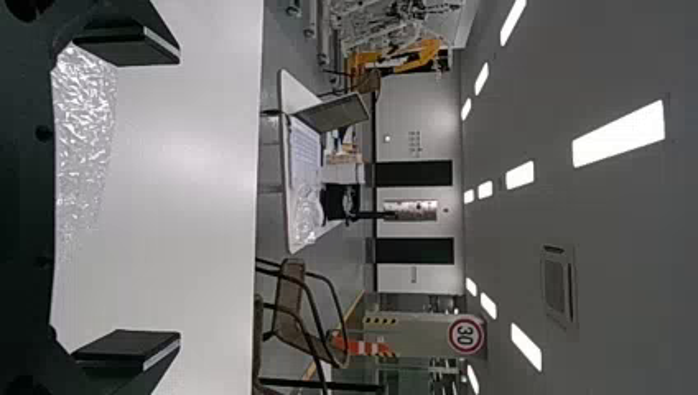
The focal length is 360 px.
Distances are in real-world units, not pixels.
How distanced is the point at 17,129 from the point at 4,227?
0.079 ft

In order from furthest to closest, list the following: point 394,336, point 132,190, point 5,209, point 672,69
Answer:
point 394,336 → point 672,69 → point 132,190 → point 5,209

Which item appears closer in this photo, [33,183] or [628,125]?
[33,183]

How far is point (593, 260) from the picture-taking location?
10.482 ft

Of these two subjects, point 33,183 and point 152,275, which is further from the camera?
point 152,275

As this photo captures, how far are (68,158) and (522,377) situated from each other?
625.0 cm

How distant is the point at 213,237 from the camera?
1.711ft

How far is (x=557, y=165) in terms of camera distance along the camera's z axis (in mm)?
3982

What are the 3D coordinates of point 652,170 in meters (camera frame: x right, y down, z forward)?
(2.023, -0.173, 2.404)

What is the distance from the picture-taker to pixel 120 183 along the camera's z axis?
36.0cm

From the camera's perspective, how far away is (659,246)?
234.0 centimetres

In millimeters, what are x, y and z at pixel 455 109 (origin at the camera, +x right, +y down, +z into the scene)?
(2982, -2564, 10589)

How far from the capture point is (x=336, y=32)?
525.1cm

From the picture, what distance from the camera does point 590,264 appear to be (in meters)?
3.262

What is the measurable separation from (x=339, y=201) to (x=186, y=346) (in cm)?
119.1

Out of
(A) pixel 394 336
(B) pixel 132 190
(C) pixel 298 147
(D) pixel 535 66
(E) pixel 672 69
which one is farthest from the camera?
(A) pixel 394 336

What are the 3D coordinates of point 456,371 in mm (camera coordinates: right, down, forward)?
(2940, 5056, 10231)

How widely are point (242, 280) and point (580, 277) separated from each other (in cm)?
374.9

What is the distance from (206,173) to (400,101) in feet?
35.736

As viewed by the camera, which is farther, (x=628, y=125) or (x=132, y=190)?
(x=628, y=125)

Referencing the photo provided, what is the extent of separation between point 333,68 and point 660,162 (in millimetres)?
4037

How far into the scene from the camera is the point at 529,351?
4897 millimetres

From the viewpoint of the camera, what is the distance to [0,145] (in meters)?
0.085
